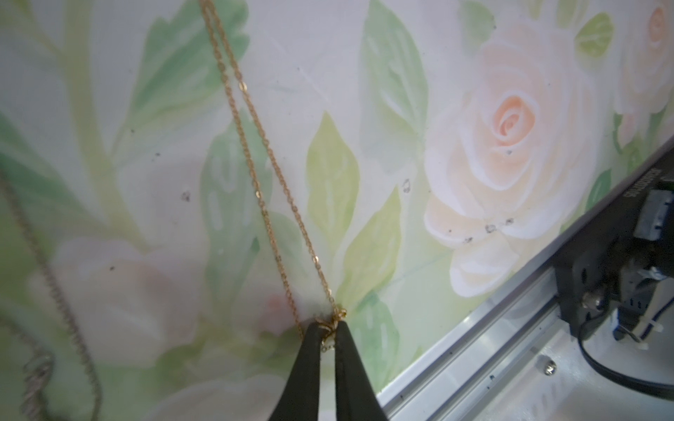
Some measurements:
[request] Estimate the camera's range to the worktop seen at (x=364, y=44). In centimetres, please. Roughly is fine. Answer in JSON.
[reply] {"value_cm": 9}
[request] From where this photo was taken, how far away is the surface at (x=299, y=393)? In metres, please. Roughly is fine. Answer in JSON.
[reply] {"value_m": 0.06}
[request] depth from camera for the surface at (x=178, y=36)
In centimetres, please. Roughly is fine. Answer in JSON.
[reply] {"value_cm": 7}
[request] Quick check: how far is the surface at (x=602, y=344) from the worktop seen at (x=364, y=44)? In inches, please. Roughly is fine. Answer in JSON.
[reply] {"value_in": 11}
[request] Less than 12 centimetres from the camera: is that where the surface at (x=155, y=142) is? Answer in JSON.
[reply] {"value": true}
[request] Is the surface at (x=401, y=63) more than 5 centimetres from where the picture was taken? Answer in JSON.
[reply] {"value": true}
